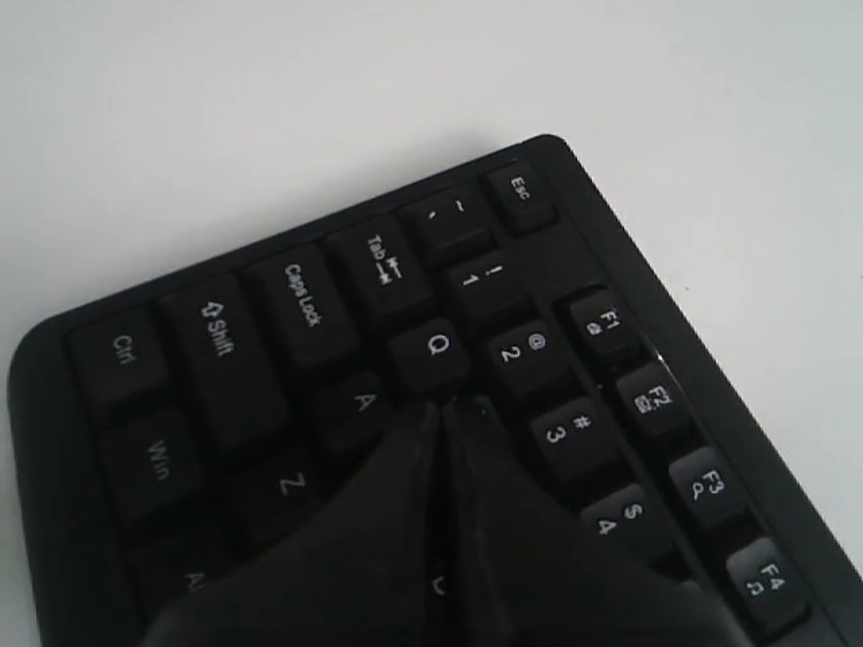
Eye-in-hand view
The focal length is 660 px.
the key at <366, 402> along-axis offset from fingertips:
18 mm
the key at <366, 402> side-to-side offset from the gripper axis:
14 mm left
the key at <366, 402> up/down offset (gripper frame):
7 mm up
